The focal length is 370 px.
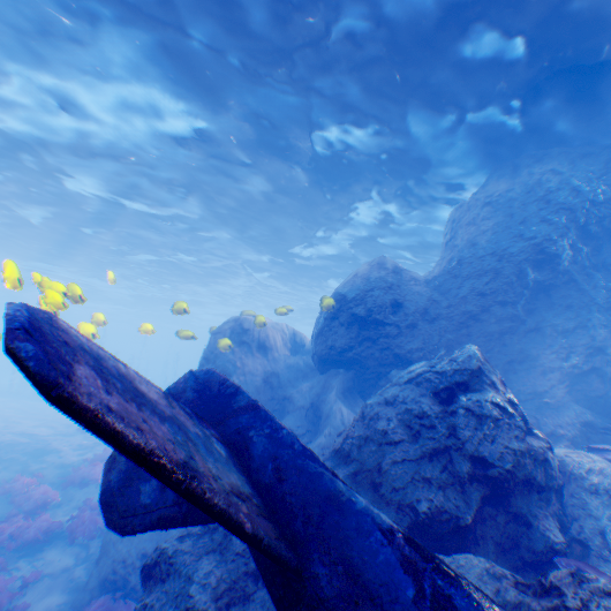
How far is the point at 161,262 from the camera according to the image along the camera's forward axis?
101ft

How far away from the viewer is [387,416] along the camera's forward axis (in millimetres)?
6385

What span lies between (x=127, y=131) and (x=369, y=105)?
912 centimetres

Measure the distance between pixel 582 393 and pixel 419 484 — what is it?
8220 mm

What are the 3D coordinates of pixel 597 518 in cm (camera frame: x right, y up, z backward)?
(493, -357, -630)

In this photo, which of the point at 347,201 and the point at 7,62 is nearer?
the point at 7,62

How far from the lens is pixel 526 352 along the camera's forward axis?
11210 mm

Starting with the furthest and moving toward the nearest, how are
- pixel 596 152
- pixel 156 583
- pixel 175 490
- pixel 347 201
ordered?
pixel 347 201 > pixel 596 152 > pixel 156 583 > pixel 175 490

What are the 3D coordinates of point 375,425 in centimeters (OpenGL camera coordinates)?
(120, -205, -639)

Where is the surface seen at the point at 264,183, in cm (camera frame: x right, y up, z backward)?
(-185, 556, -1659)

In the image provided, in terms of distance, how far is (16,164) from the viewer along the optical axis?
17.0 m

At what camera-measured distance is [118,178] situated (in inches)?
685

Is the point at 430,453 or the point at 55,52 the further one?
the point at 55,52

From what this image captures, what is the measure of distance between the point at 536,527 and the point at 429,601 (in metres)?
4.48

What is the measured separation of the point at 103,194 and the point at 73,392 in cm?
2080

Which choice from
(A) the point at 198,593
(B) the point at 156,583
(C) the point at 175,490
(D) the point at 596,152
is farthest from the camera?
(D) the point at 596,152

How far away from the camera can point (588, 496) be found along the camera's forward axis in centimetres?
672

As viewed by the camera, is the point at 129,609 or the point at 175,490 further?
the point at 129,609

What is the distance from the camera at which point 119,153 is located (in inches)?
604

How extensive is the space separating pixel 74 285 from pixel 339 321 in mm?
7320

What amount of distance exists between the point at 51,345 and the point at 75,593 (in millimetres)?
11634

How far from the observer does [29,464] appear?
56.1 ft

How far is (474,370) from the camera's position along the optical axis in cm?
655
